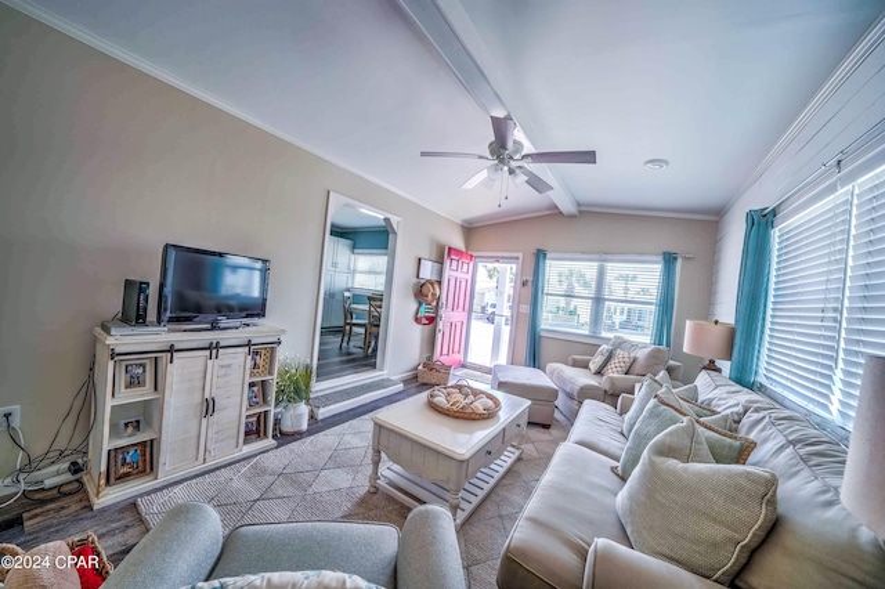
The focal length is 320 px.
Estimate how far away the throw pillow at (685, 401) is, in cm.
165.7
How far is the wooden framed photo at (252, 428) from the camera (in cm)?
246.7
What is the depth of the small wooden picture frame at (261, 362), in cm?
243.9
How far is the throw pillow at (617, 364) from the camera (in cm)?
351.2
